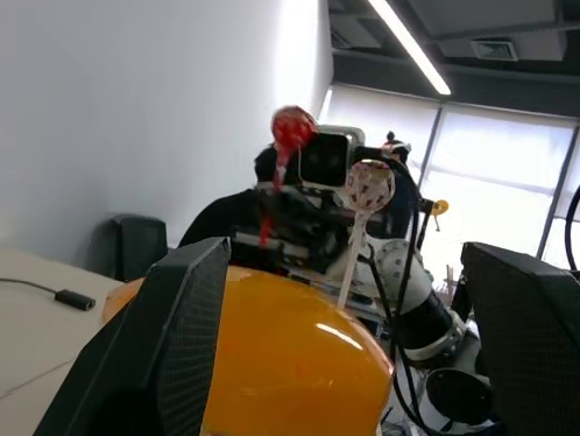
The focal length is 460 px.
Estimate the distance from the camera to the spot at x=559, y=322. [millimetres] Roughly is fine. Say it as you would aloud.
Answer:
sixty-five millimetres
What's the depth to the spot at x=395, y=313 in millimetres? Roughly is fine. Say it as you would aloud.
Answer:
three hundred eighty-eight millimetres
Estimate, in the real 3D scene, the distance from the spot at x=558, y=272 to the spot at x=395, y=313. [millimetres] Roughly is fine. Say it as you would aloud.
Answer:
three hundred twenty-four millimetres
